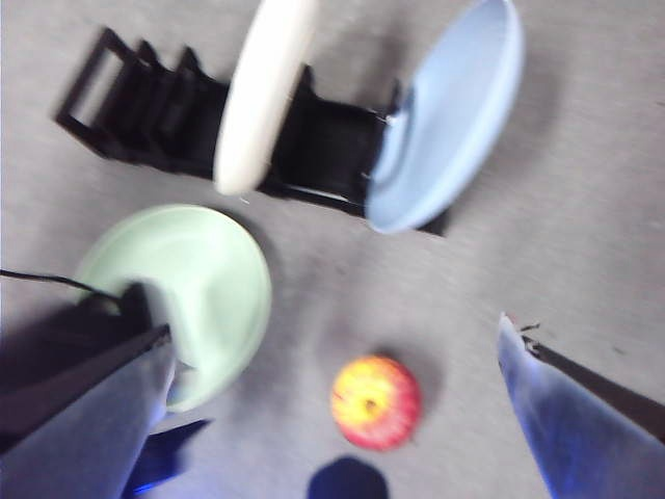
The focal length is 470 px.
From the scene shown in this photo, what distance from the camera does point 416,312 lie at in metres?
0.432

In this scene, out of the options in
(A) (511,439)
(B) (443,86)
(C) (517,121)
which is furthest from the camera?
(C) (517,121)

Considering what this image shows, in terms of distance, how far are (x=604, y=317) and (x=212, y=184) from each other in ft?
1.321

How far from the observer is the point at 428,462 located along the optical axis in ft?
1.289

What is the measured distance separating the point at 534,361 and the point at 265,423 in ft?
1.172

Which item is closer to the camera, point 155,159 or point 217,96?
point 155,159

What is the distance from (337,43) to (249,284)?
0.300 m

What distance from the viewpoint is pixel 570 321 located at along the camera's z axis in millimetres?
409

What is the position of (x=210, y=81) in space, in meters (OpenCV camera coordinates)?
(-0.147, -0.187, 0.529)

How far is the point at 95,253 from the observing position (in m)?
0.475

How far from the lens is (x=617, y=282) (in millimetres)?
413

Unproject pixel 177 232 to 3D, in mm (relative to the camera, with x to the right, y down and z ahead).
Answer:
(-170, -16, 487)

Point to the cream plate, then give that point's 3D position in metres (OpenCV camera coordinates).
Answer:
(261,95), at (-0.055, -0.106, 0.324)

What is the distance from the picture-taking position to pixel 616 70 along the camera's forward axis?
0.476 metres

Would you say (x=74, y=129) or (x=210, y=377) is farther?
(x=74, y=129)

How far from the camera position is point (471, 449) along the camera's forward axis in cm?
39.1

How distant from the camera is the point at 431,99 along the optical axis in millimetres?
445

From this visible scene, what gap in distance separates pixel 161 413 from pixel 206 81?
48.4cm
